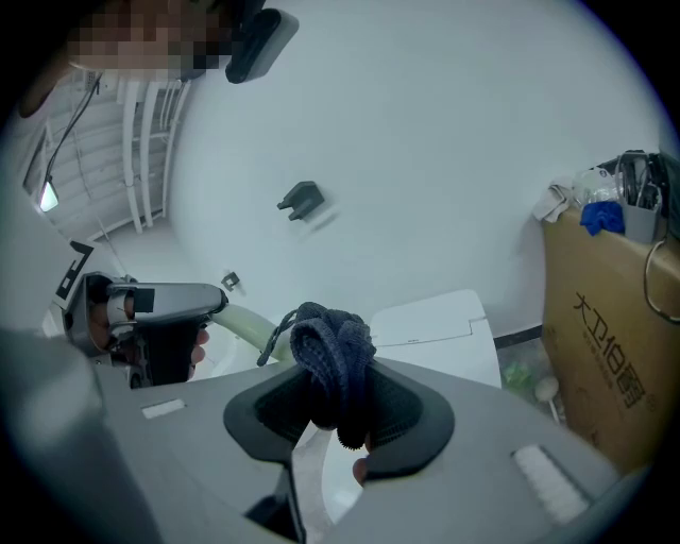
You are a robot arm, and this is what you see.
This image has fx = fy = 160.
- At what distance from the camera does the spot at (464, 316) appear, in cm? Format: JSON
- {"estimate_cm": 39.2}
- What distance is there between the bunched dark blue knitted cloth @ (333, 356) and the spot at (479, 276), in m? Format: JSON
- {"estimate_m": 0.697}
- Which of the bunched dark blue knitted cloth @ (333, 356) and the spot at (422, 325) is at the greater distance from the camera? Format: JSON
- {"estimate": "spot at (422, 325)"}
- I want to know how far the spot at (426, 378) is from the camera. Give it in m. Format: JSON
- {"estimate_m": 0.066}
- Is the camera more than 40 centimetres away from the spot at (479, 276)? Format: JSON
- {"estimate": true}
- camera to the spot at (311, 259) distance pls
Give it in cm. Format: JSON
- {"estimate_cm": 83.3}
